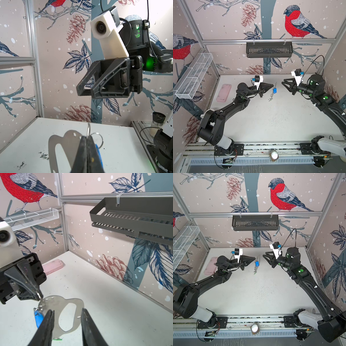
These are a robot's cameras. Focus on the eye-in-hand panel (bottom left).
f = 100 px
| the surface at column 17, row 286 depth (from camera) | 15.8 centimetres |
| the surface at column 117, row 279 depth (from camera) | 66.1 centimetres |
| the surface at column 164, row 319 depth (from camera) | 48.6 centimetres |
| the surface at column 130, row 234 depth (from camera) | 37.4 centimetres |
| the surface at column 28, row 334 depth (from camera) | 38.1 centimetres |
| the surface at column 72, row 228 depth (from camera) | 80.7 centimetres |
| distance from camera to the surface at column 130, row 259 | 58.8 centimetres |
